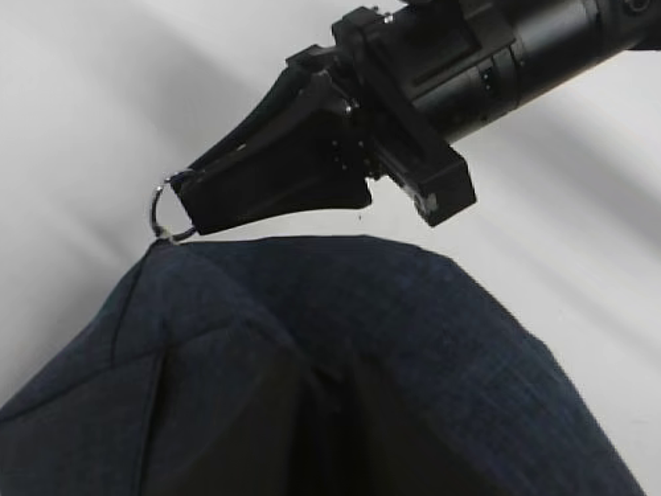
proximity winner pixel column 438, row 250 vs pixel column 406, row 454:
pixel column 406, row 454
viewer distance to pixel column 265, row 348:
0.109m
farther from viewpoint pixel column 353, row 140 vs pixel column 464, row 229:
pixel column 464, row 229
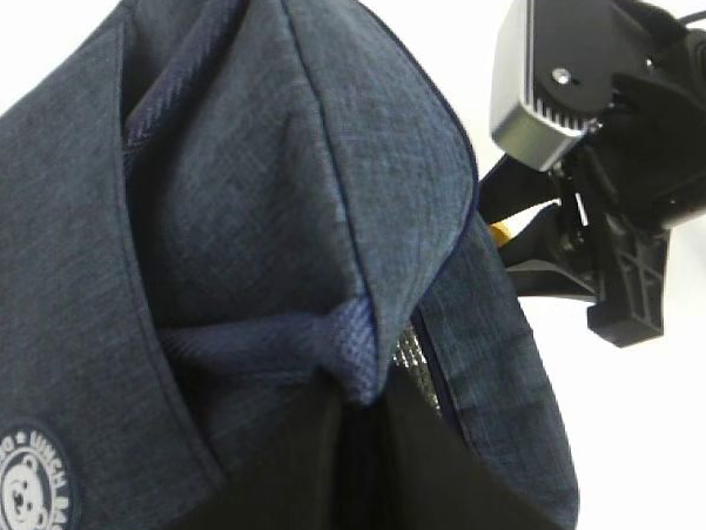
proximity winner pixel column 316, row 257 vs pixel column 193, row 96:
pixel column 316, row 257
viewer distance to pixel column 141, row 408:
0.123m
farther from viewpoint pixel column 100, row 282 vs pixel column 325, row 198:
pixel column 100, row 282
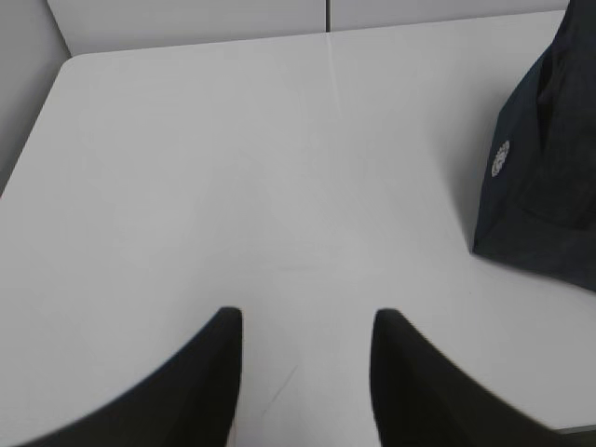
proximity winner pixel column 77, row 370 vs pixel column 415, row 193:
pixel column 77, row 370
viewer distance to pixel column 481, row 301:
0.376m
farther from viewpoint pixel column 58, row 170 vs pixel column 525, row 323:
pixel column 58, row 170
